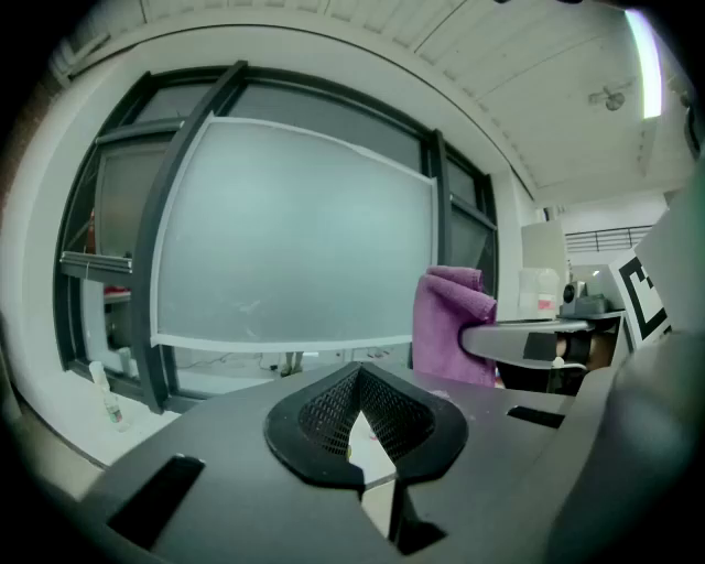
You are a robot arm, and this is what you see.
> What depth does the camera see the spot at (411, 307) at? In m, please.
1.083 meters.
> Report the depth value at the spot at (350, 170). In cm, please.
89.6 centimeters.
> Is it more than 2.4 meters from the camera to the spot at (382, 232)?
Nope.
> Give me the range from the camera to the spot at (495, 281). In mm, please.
1460 millimeters.
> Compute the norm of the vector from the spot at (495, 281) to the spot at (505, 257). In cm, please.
28.0 centimeters.
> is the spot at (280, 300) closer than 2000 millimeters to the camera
Yep.
